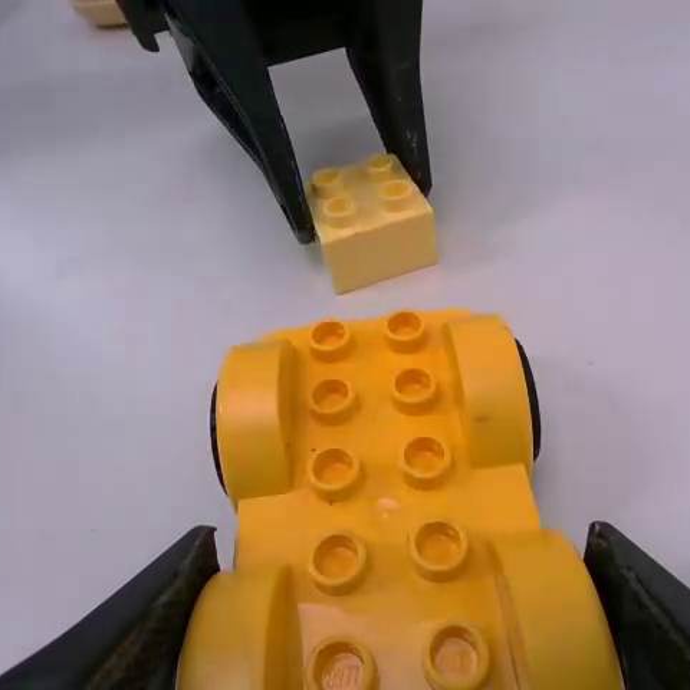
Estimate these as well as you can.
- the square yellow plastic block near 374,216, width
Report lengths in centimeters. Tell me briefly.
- Width-wise, the square yellow plastic block near 374,216 comes in at 3.2 centimeters.
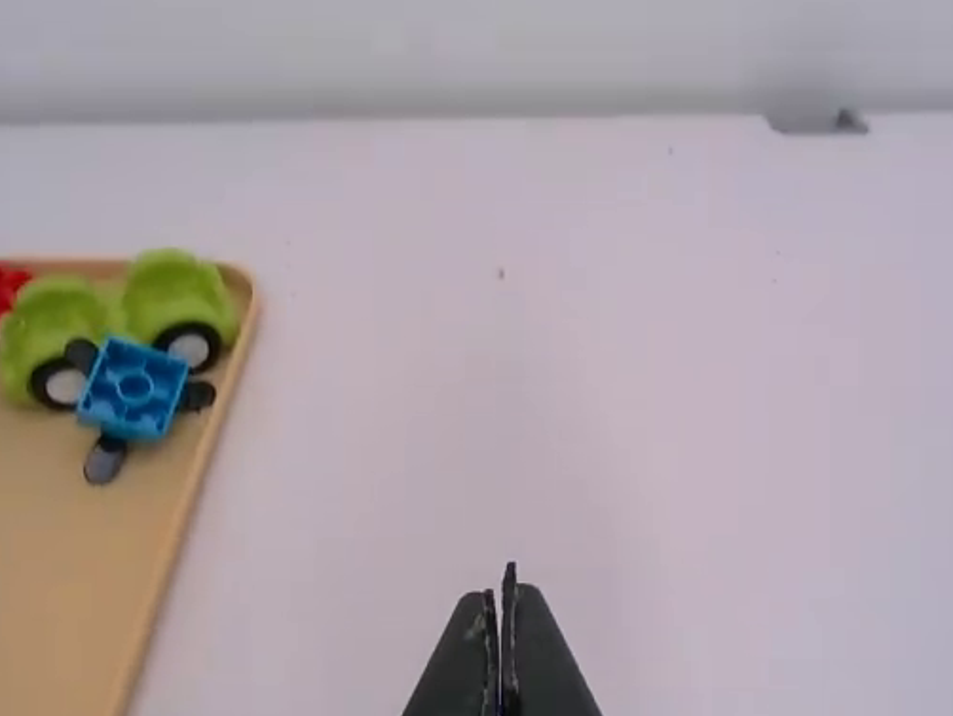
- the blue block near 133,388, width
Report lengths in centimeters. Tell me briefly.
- Width-wise, the blue block near 133,388 comes in at 3.3 centimeters.
